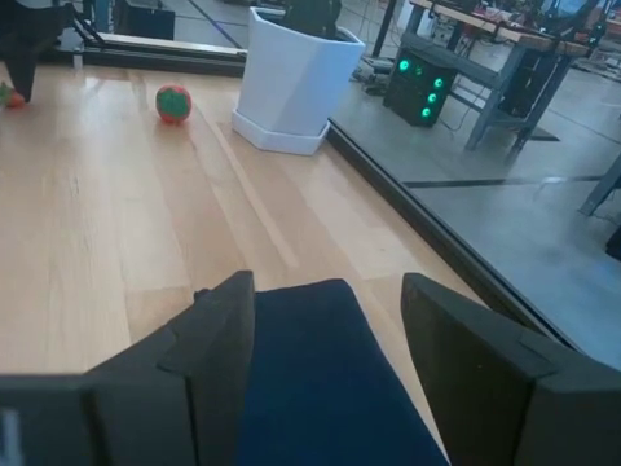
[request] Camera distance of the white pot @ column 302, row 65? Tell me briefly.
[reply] Depth: 45.7 cm.
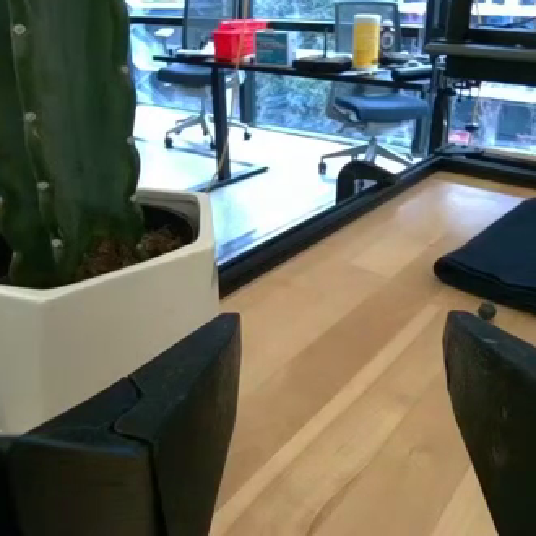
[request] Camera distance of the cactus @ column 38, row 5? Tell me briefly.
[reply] Depth: 19.5 cm.
